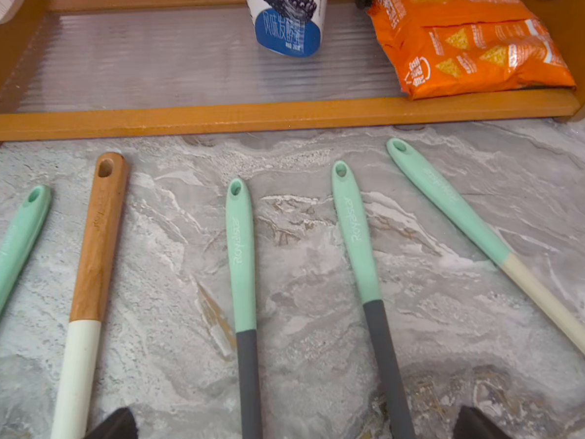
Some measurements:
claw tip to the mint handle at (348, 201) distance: 15.9 centimeters
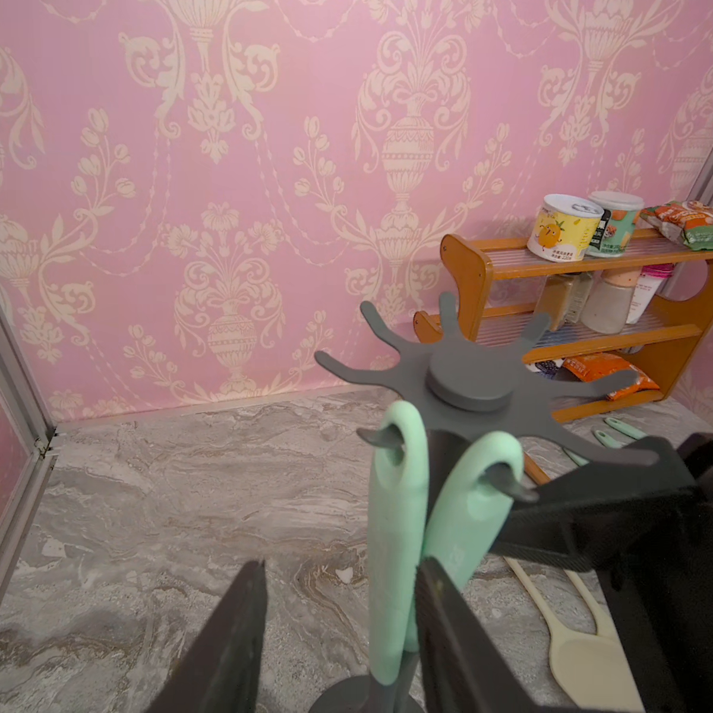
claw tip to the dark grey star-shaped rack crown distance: 6.2 centimeters
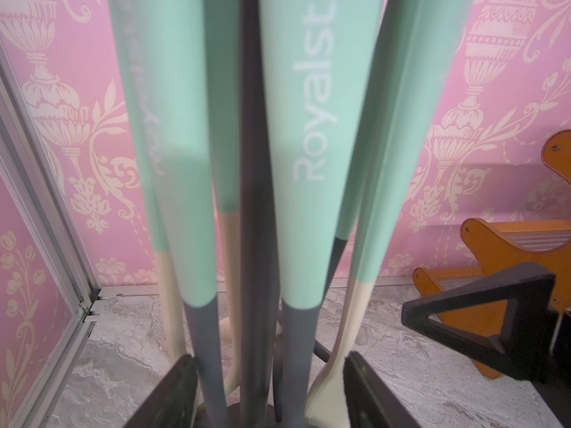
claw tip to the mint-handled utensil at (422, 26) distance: 10.2 centimeters
